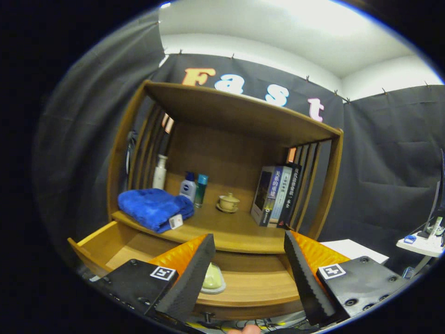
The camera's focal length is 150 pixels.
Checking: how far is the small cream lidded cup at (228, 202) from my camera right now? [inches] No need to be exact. It's 23 in away.
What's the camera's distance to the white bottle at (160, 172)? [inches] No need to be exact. Approximately 23 in.
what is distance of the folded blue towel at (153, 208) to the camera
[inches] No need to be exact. It's about 13 in away.
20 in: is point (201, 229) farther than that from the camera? no
